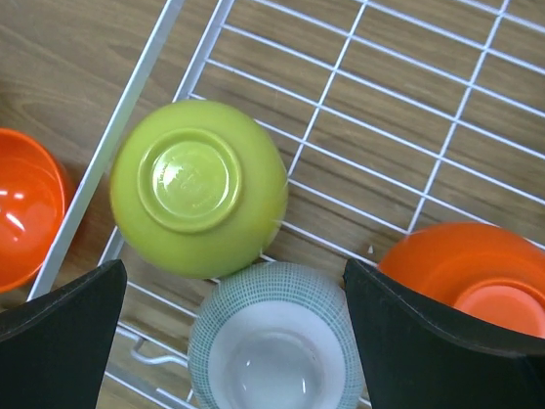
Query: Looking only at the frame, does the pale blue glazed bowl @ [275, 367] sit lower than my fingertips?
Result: Yes
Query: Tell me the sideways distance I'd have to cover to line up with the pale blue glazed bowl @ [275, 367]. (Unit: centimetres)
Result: Right 1.9 cm
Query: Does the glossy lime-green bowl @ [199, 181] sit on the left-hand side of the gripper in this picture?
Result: Yes
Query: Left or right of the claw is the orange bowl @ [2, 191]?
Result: Left
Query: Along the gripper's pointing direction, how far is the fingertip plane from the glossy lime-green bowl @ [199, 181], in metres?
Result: 0.056 m
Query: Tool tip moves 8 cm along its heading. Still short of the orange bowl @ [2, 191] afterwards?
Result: Yes
